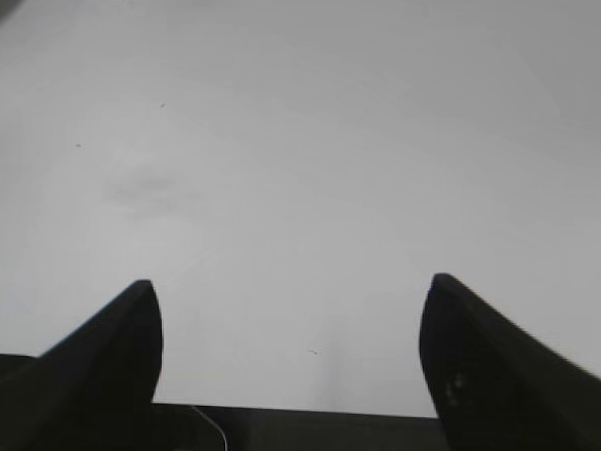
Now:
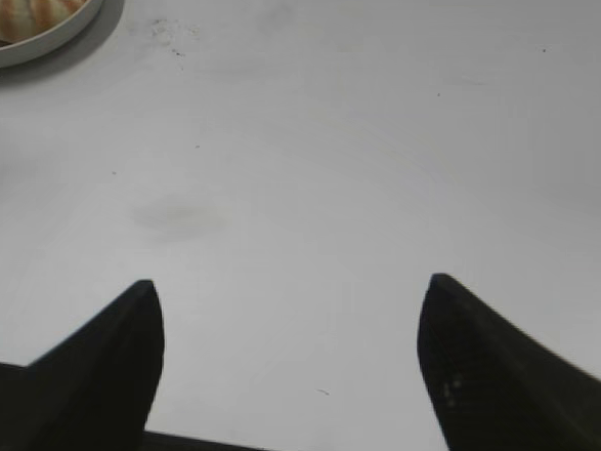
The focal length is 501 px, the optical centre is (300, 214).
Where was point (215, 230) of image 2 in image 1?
[192, 200]
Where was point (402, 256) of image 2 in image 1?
[383, 212]
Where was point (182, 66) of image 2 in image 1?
[130, 5]
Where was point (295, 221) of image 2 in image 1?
[273, 184]
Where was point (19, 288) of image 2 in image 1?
[4, 278]
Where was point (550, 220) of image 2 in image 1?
[530, 160]
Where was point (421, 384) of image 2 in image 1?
[404, 338]
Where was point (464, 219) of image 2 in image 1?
[444, 167]
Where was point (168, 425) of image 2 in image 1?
[173, 396]
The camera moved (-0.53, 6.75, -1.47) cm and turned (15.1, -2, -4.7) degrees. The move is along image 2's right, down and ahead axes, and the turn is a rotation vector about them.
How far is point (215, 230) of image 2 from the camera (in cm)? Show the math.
Match in image 1: (192, 200)
Lens distortion: small
Corrected for the turn = (192, 200) rotated by (-15.1, 2, 4.7) degrees = (204, 325)
Disparity in y = 325 − 230 = 95 px
Pixels from centre = 325 − 214 = 111 px
Depth = (focal length × move down − pixels from centre × move ahead) ÷ disparity = (501 × 6.75 − 111 × (-1.47)) ÷ 95 = (3381.75 − (-163.17)) ÷ 95 = 3544.92 ÷ 95 = 37.3 cm
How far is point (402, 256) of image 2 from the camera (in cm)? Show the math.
Match in image 1: (383, 212)
Lens distortion: small
Corrected for the turn = (383, 212) rotated by (-15.1, 2, 4.7) degrees = (399, 355)
Disparity in y = 355 − 256 = 99 px
Pixels from centre = 355 − 214 = 141 px
Depth = (focal length × move down − pixels from centre × move ahead) ÷ disparity = (501 × 6.75 − 141 × (-1.47)) ÷ 99 = (3381.75 − (-207.27)) ÷ 99 = 3589.02 ÷ 99 = 36.3 cm
